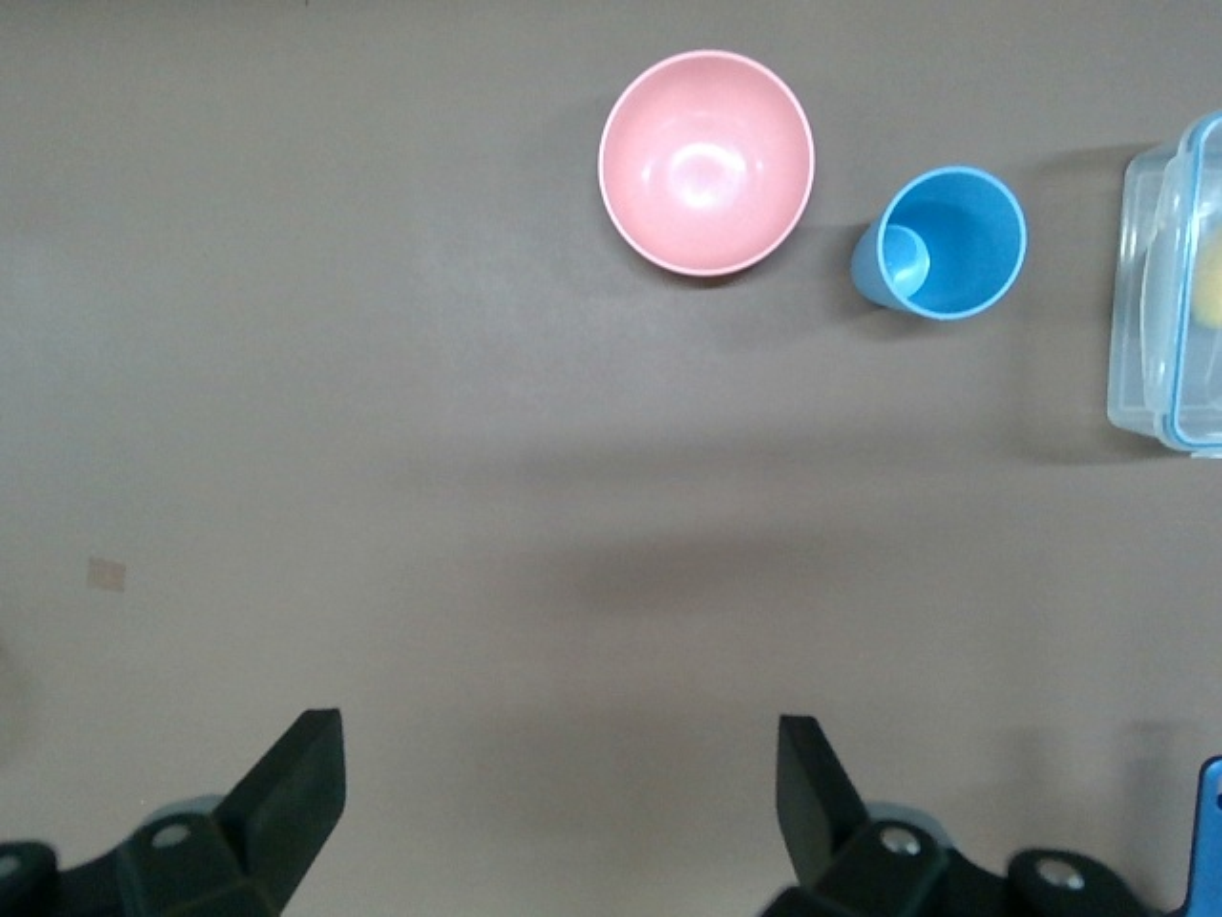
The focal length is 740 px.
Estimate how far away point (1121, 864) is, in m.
0.58
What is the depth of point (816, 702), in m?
0.57
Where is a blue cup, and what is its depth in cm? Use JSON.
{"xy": [944, 253], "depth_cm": 49.0}
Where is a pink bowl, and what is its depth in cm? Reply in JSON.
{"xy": [707, 151], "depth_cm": 49.4}
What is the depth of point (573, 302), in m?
0.53
